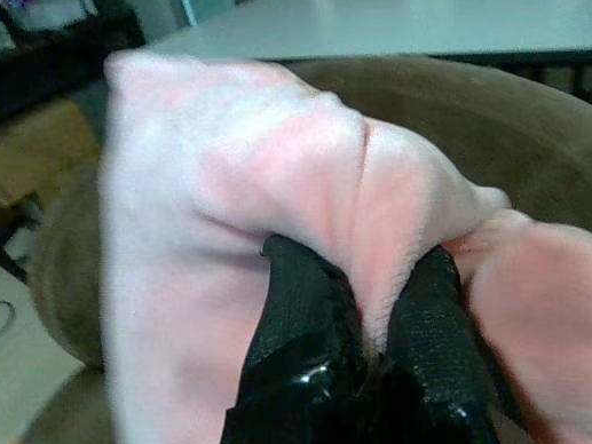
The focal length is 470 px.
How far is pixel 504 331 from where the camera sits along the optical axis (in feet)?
0.261

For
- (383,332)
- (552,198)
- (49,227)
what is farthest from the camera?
(49,227)

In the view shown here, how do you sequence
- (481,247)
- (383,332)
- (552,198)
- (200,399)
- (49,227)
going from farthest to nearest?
(49,227), (552,198), (200,399), (481,247), (383,332)

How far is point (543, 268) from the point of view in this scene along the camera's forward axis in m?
0.080

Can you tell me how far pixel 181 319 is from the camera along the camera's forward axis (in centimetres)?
12.1

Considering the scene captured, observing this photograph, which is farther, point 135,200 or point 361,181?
point 135,200

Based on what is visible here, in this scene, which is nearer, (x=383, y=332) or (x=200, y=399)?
(x=383, y=332)

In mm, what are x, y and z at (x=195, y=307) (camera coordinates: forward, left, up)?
(118, 25, -21)

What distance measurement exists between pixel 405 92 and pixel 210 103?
443mm

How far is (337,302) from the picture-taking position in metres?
0.067

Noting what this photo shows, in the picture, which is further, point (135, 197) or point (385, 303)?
point (135, 197)

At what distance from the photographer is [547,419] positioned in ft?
0.240

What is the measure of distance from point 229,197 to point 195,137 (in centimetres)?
2.5

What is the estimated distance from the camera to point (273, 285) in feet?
0.250

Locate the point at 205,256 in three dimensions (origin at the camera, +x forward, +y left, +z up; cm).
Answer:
(11.3, 2.1, -0.8)

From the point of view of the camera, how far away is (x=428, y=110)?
49.9 centimetres

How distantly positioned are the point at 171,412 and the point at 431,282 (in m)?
0.081

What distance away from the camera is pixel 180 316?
0.396 ft

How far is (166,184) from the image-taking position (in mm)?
115

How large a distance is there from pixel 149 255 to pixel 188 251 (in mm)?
16

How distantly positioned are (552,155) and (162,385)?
39.3 cm

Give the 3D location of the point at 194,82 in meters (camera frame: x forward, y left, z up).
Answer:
(0.145, 0.031, 0.043)

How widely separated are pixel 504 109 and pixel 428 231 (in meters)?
0.429
